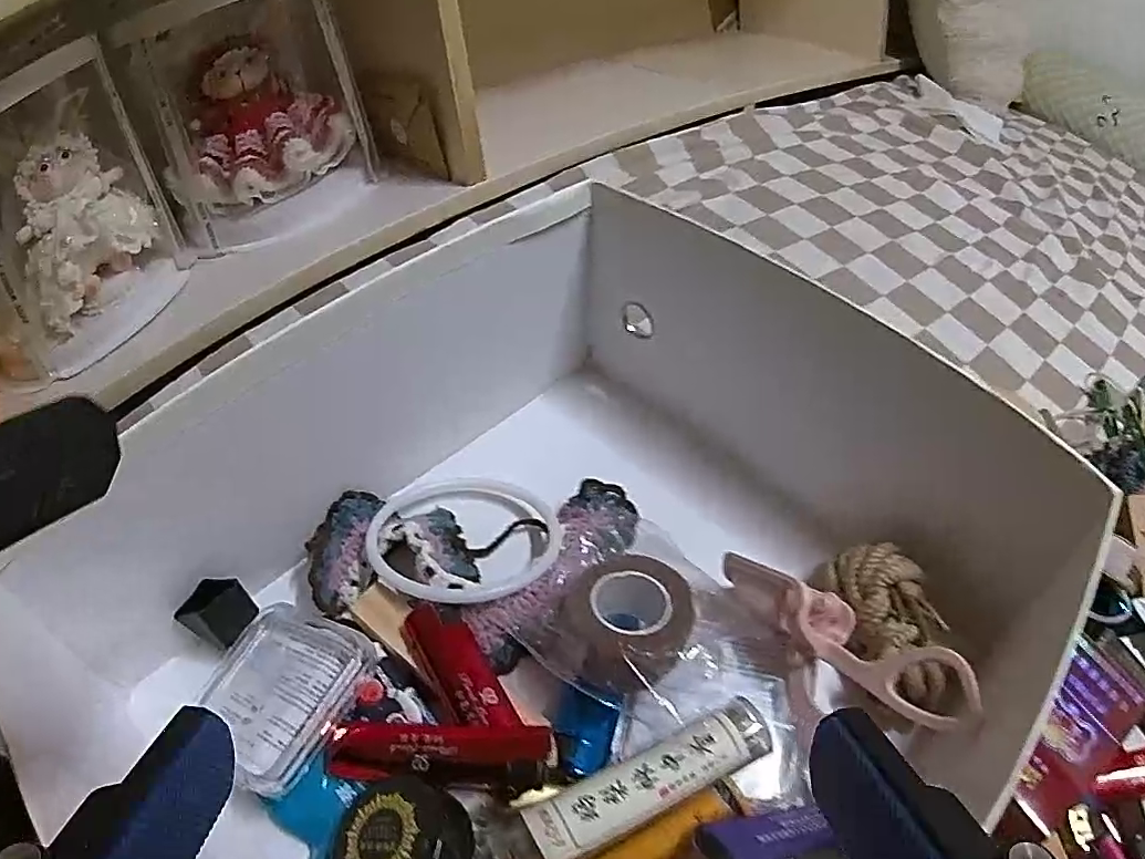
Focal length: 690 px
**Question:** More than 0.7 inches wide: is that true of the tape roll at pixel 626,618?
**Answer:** yes

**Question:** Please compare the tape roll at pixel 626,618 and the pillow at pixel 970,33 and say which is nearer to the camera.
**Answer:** tape roll

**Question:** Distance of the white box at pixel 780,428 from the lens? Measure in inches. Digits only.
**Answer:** 11.4

